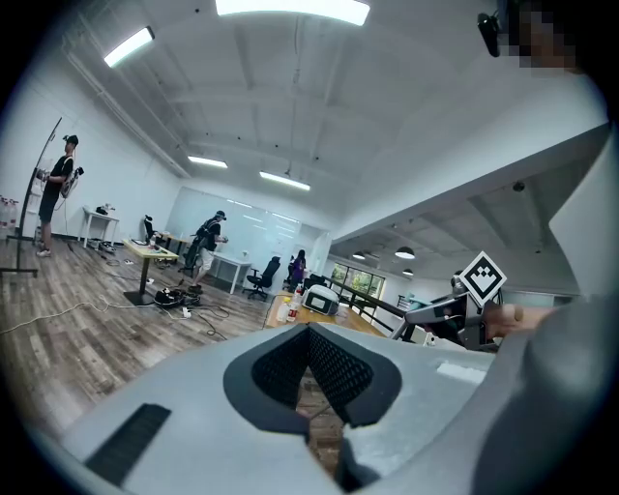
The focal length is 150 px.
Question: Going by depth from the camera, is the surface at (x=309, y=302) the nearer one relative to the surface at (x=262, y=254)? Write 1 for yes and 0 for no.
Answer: 1

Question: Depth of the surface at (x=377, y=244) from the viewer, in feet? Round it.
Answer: 22

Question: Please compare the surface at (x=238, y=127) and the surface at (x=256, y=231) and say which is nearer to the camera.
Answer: surface at (x=238, y=127)

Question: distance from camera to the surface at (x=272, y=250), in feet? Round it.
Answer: 14

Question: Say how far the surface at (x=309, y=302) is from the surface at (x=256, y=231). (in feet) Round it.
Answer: 11

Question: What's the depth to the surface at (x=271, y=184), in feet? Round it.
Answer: 14

